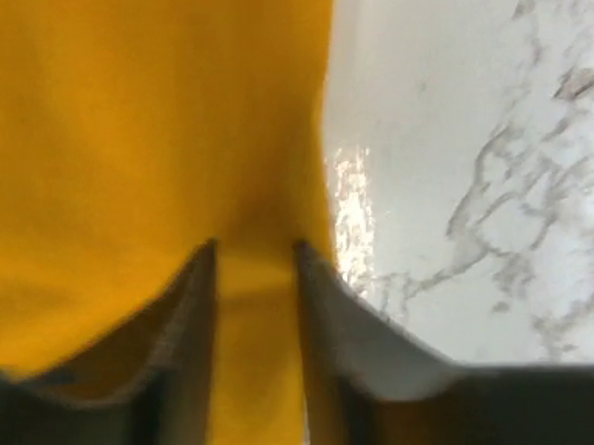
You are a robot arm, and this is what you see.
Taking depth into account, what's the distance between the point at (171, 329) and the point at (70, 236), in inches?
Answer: 2.7
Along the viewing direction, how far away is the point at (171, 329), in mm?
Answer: 94
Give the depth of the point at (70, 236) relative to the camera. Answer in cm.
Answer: 15.1
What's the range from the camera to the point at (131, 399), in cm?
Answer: 6.0
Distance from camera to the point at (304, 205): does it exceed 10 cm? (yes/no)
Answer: Yes.
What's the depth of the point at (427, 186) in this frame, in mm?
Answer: 166
